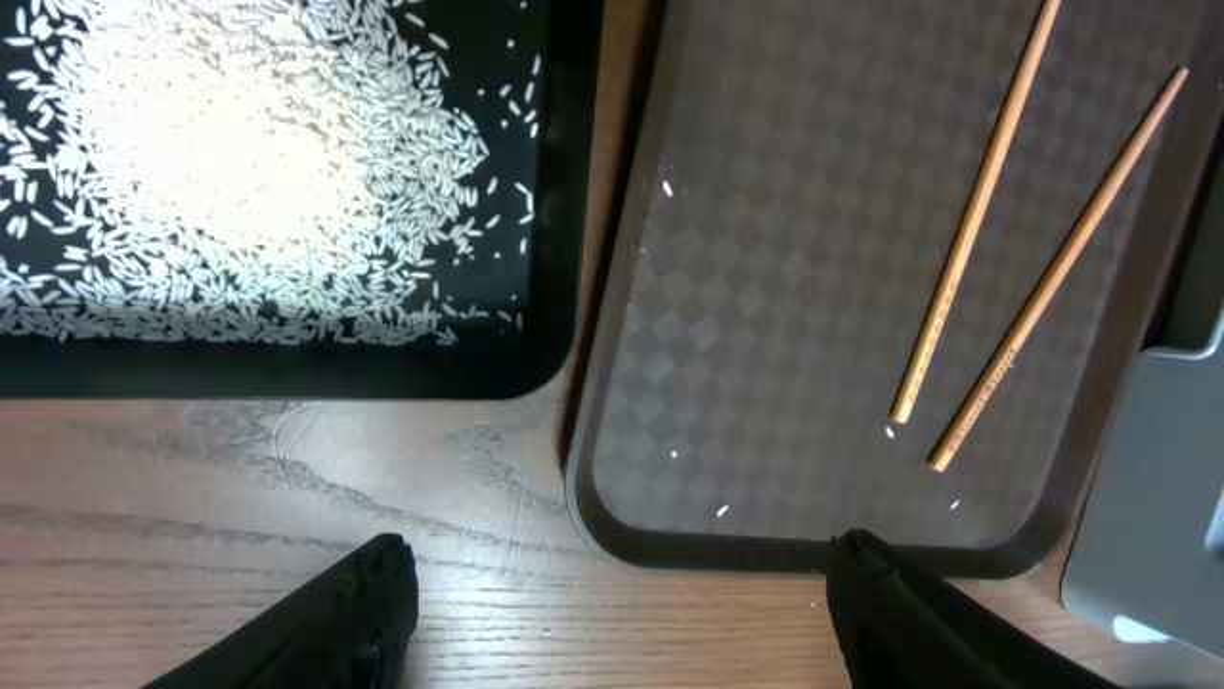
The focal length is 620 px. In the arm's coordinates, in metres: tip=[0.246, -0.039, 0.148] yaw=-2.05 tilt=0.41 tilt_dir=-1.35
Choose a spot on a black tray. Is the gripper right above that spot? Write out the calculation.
Black tray: pixel (503, 362)
Where the gripper would land: (499, 375)
Error right in the picture ≈ 0.004 m
Error up in the picture ≈ 0.000 m
Picture right, in the arm's axes = (cos(yaw), sin(yaw)) = (cos(-2.05), sin(-2.05)) = (-0.461, -0.887)
Picture up, in the arm's axes = (-sin(yaw), cos(yaw)) = (0.887, -0.461)
Move = error right * picture right + error up * picture up = 0.004 * (-0.461, -0.887) + 0.000 * (0.887, -0.461) = (-0.002, -0.004) m
Goal = tip + move = (0.246, -0.039) + (-0.002, -0.004) = (0.244, -0.043) m
Length of the move = sqrt((-0.002)^2 + (-0.004)^2) = 0.004 m
Lined up (within 0.02 m)? 0.004 < 0.02, so yes
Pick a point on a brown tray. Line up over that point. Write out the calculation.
Brown tray: pixel (827, 102)
Where the gripper would land: (499, 375)
Error right in the picture ≈ 0.140 m
Error up in the picture ≈ 0.101 m
Picture right, in the arm's axes = (cos(yaw), sin(yaw)) = (cos(-2.05), sin(-2.05)) = (-0.461, -0.887)
Picture up, in the arm's axes = (-sin(yaw), cos(yaw)) = (0.887, -0.461)
Move = error right * picture right + error up * picture up = 0.140 * (-0.461, -0.887) + 0.101 * (0.887, -0.461) = (0.025, -0.171) m
Goal = tip + move = (0.246, -0.039) + (0.025, -0.171) = (0.271, -0.210) m
Length of the move = sqrt(0.025^2 + (-0.171)^2) = 0.173 m
Lined up to begin with (within 0.02 m)? 0.173 >= 0.02, so no
